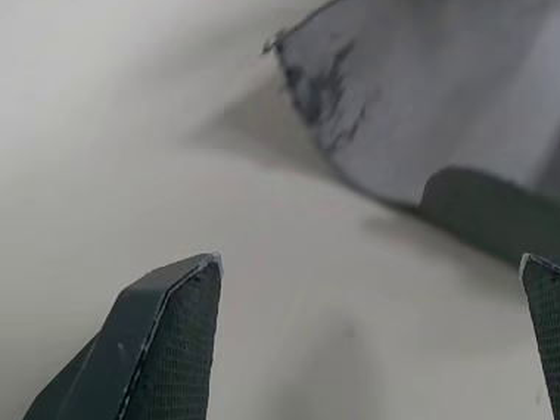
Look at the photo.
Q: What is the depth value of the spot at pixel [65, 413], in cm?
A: 6.3 cm
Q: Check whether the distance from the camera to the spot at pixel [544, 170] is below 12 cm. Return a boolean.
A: false
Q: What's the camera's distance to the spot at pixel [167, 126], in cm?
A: 19.7 cm
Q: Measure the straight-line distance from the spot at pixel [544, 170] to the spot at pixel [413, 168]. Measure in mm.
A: 41 mm
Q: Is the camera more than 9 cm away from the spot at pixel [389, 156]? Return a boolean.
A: true
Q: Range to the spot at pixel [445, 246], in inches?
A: 6.5 in
